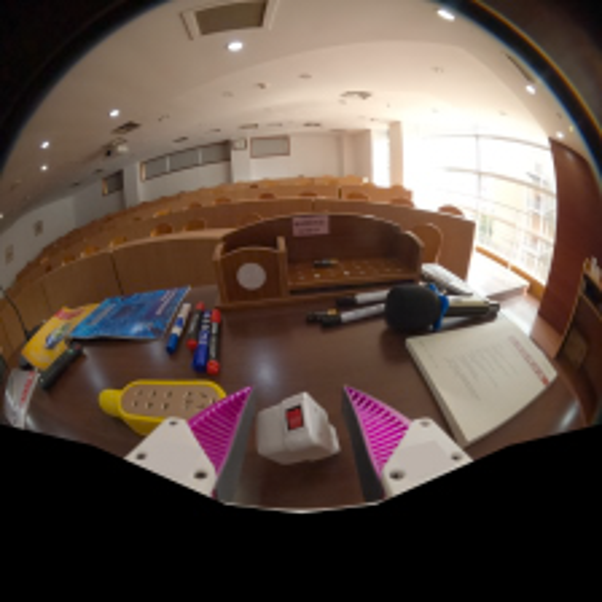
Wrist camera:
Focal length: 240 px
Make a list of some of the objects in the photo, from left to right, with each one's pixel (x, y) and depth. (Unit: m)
blue booklet: [143, 315], 0.403 m
yellow power strip: [143, 404], 0.188 m
blue marker: [176, 334], 0.337 m
red marker: [192, 334], 0.334 m
blue marker: [202, 353], 0.297 m
wooden desk organizer: [286, 256], 0.396 m
black pen: [350, 315], 0.370 m
black pen: [377, 296], 0.415 m
black microphone: [407, 307], 0.321 m

